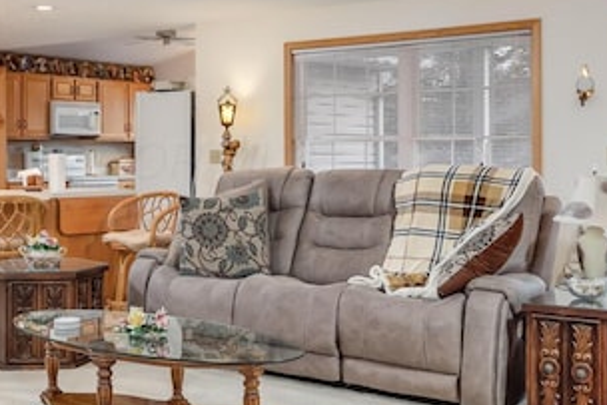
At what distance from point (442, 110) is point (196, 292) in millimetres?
2638

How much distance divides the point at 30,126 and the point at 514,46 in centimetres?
520

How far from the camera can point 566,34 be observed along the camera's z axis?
573cm

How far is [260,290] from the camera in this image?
13.9 feet

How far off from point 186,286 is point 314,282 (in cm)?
67

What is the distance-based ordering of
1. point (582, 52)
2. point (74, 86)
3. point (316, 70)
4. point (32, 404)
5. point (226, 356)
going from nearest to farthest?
1. point (226, 356)
2. point (32, 404)
3. point (582, 52)
4. point (316, 70)
5. point (74, 86)

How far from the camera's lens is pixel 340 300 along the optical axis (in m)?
4.05

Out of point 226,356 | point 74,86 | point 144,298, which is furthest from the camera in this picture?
point 74,86

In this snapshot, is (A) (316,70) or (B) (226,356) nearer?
(B) (226,356)

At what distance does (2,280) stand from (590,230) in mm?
2798

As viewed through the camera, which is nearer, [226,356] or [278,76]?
[226,356]

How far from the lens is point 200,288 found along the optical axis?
174 inches

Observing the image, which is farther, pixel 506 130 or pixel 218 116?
pixel 218 116

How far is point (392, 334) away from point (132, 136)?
22.1ft

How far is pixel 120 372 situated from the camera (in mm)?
4321

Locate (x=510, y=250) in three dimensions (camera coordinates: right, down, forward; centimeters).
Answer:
(88, 20, 388)

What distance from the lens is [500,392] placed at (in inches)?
147

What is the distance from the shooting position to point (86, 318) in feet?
12.0

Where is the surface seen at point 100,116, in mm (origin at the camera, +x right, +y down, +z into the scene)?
(-2298, -973, 9570)

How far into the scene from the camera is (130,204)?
619 cm

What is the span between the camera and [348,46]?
6.54 m

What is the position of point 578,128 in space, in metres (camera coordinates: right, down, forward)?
(1.71, -0.47, 5.72)

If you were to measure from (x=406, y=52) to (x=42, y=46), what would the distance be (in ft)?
13.4
